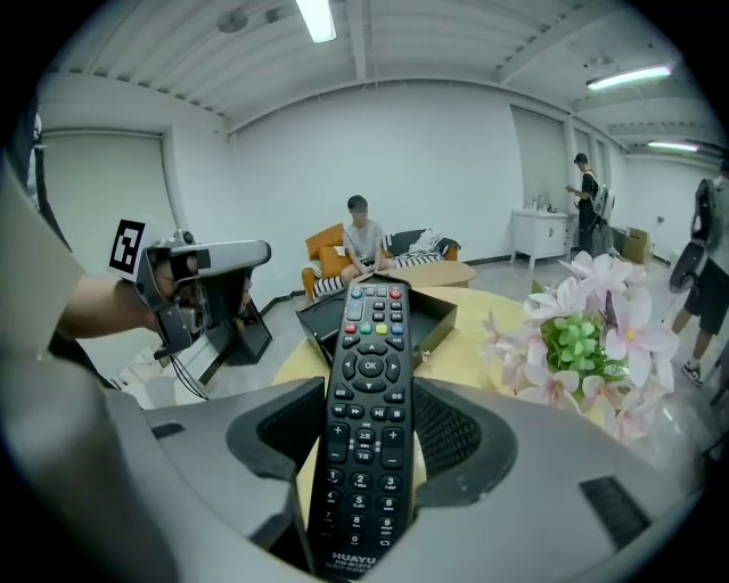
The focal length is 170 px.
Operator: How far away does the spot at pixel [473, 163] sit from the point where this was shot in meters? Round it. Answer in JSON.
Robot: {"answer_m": 1.8}
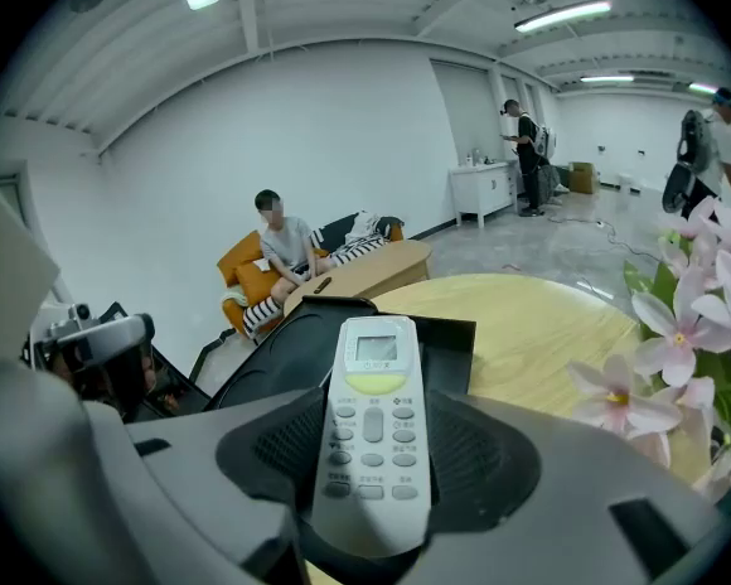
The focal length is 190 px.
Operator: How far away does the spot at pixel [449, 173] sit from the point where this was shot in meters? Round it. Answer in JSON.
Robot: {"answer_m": 2.3}
